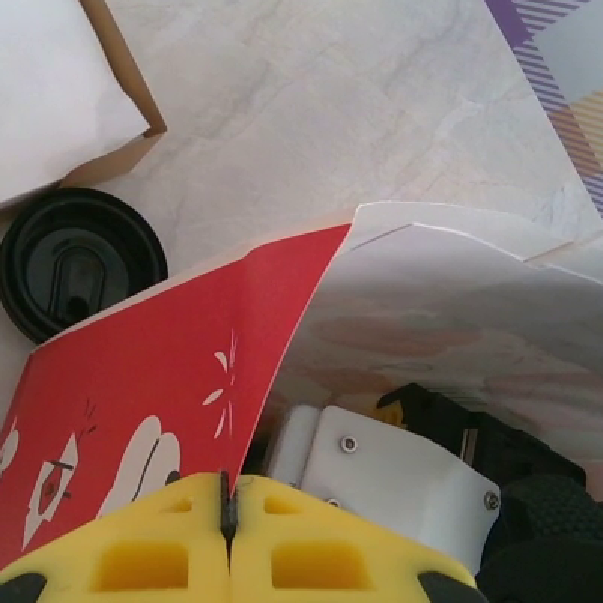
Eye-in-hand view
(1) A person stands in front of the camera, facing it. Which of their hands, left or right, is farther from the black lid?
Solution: Left.
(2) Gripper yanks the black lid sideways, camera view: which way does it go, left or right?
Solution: Right.
